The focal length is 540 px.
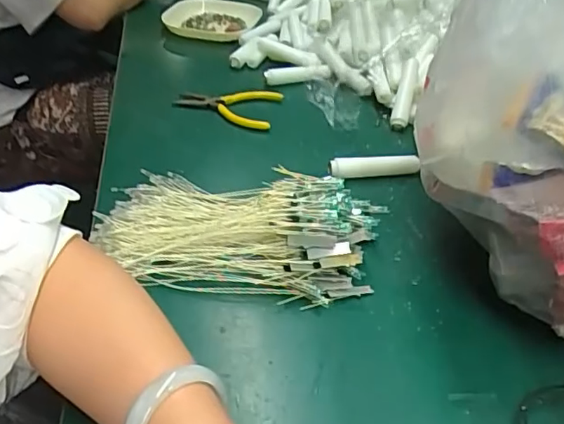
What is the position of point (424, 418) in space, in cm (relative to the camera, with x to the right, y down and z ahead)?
(8.6, 12.5, 32.8)

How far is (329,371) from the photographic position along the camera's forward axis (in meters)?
0.352

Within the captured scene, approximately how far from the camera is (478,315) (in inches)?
15.15

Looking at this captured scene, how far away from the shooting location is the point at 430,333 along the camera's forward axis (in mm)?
376

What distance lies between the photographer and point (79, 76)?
871mm

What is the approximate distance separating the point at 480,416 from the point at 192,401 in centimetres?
17.9

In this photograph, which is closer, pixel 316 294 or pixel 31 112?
pixel 316 294

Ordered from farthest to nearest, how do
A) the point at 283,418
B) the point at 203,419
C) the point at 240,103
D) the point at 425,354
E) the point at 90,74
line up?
the point at 90,74 > the point at 240,103 > the point at 425,354 > the point at 283,418 > the point at 203,419

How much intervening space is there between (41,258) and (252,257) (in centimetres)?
15.3

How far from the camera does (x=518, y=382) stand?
341mm

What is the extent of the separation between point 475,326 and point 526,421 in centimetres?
7.2

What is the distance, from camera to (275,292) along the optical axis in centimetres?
39.4

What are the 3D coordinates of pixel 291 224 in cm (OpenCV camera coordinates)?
(0.7, 0.9, 39.3)

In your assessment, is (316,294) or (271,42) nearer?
(316,294)

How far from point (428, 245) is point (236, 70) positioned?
0.352m

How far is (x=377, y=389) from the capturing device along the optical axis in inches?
13.57

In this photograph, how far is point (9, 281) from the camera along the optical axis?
0.897ft

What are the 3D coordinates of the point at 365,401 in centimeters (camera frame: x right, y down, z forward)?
(5.2, 11.8, 33.9)

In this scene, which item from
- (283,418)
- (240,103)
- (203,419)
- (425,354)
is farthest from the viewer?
(240,103)

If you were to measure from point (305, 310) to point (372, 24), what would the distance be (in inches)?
16.92

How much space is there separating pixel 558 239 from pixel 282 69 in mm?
425

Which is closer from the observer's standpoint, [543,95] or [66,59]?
[543,95]

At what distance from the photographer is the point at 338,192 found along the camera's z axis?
1.347 feet
